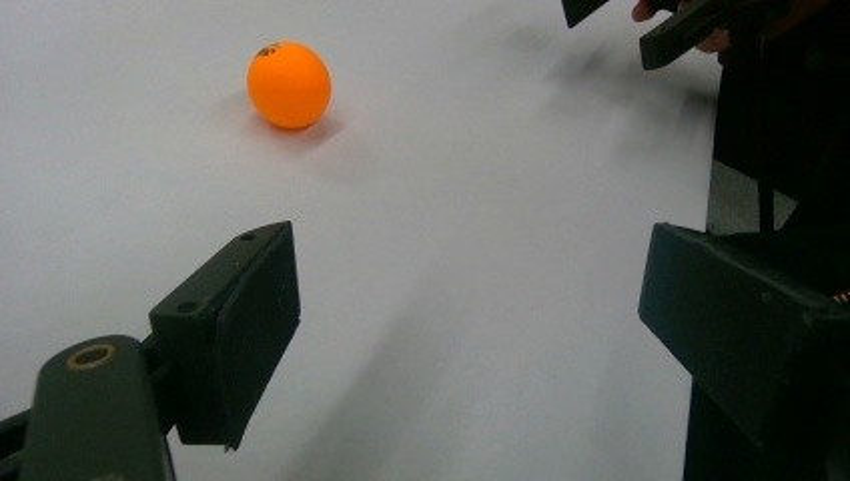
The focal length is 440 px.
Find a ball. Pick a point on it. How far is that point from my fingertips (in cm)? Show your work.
Where the fingertips would meet: pixel (463, 248), depth ~ 11.2 cm
Ball: pixel (289, 85), depth ~ 20.0 cm
Ahead = object depth - fingertip depth = 20.0 - 11.2 = 8.8 cm
Right of the fingertips ~ -7.2 cm
Down from the fingertips ~ -7.4 cm
Straight-line distance = sqrt(ahead**2 + right**2 + down**2) = sqrt(8.8**2 + (-7.2)**2 + (-7.4)**2) = 13.6 cm
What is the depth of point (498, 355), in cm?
16.7
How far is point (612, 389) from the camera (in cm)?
16.7
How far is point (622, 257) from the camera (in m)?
0.215
